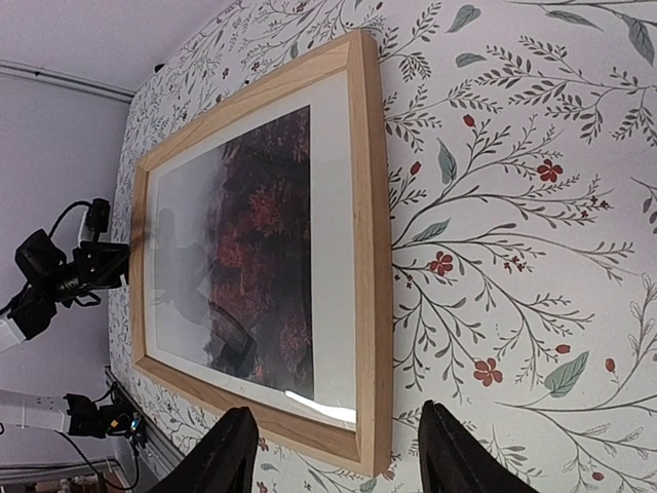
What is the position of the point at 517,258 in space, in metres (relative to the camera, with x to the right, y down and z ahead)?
(0.110, 0.008, 0.186)

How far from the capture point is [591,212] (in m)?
0.158

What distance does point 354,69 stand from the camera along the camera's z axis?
0.248 meters

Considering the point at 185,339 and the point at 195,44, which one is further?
the point at 195,44

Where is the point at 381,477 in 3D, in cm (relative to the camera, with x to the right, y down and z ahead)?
(4.0, 18.1, 23.1)

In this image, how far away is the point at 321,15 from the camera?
1.013 ft

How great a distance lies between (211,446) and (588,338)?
0.191 m

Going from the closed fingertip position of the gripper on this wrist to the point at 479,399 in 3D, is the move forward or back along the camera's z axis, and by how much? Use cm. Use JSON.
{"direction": "forward", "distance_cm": 9.9}

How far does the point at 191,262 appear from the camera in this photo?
41.3 cm

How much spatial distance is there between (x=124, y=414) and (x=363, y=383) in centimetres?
61.8

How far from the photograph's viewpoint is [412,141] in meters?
0.237

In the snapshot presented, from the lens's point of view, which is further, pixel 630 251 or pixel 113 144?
pixel 113 144

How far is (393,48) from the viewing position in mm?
251

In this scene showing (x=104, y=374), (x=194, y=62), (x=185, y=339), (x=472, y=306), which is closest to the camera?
(x=472, y=306)

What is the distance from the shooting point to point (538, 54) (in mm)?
176

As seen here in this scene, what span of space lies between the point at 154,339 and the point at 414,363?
427mm

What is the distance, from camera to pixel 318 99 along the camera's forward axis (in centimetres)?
28.6

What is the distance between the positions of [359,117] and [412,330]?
0.155 m

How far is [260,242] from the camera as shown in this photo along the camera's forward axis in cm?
32.4

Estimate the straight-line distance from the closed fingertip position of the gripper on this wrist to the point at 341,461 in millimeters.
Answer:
175

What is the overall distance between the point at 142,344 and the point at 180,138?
1.104ft

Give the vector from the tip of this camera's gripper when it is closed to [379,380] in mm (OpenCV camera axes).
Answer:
(32, 40, 131)

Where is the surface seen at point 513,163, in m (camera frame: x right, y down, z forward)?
(0.111, -0.049, 0.190)

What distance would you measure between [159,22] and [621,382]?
776 mm

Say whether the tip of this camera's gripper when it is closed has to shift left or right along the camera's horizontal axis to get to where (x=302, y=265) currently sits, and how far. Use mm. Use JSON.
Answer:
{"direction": "left", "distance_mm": 25}

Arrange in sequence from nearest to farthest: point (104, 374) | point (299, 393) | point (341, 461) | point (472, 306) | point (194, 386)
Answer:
point (472, 306)
point (341, 461)
point (299, 393)
point (194, 386)
point (104, 374)

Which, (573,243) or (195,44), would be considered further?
(195,44)
